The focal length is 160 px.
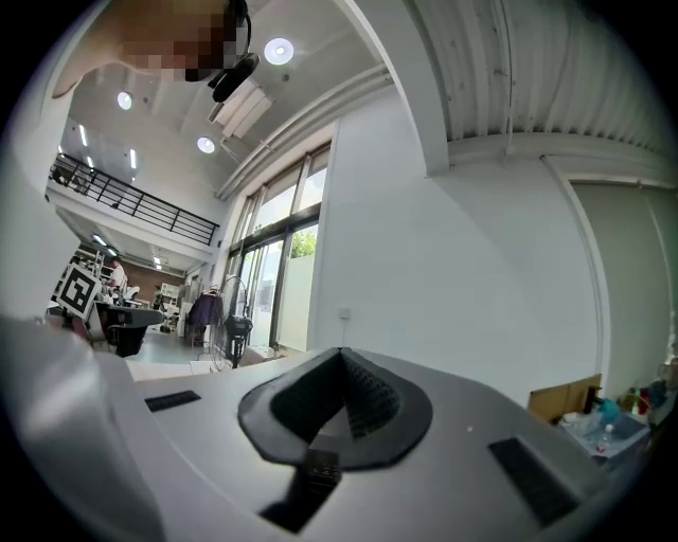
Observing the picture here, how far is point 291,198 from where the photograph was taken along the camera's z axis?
291.0cm

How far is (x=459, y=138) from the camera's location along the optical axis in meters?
0.983

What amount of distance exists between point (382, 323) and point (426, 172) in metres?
1.314

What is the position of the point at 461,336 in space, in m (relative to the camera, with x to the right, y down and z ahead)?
(0.737, 0.414, 0.807)

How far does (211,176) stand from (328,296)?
5.651 m

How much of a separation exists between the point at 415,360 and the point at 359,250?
0.950 meters

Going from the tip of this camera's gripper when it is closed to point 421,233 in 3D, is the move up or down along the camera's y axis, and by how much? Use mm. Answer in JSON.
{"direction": "up", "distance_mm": 322}

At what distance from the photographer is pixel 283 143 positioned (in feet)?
9.857

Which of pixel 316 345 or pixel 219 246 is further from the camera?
pixel 219 246

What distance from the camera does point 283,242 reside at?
98.84 inches

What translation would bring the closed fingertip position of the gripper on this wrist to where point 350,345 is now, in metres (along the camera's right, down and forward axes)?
(0.072, 0.551, 1.079)

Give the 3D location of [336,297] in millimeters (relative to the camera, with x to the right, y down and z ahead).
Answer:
(-47, 252, 1370)

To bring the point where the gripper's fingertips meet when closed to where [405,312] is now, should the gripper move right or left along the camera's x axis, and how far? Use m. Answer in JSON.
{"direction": "right", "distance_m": 0.444}

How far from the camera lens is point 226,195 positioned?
13.783ft

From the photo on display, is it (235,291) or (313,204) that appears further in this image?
(235,291)

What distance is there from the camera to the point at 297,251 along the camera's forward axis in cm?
237.2

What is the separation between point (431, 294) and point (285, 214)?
2.781 metres

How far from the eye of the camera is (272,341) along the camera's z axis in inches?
80.58

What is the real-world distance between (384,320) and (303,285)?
1.294m

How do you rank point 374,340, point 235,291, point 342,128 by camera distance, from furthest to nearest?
point 235,291, point 342,128, point 374,340

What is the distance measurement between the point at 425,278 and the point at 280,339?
6.628 feet

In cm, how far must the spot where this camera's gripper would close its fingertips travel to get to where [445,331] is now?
106.4

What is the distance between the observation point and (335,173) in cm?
187.3

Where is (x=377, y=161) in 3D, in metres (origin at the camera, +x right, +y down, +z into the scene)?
(0.394, -1.186, 1.541)

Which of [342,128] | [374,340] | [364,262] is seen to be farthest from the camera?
[342,128]

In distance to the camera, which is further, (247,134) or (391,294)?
(247,134)

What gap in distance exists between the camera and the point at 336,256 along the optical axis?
149.1 centimetres
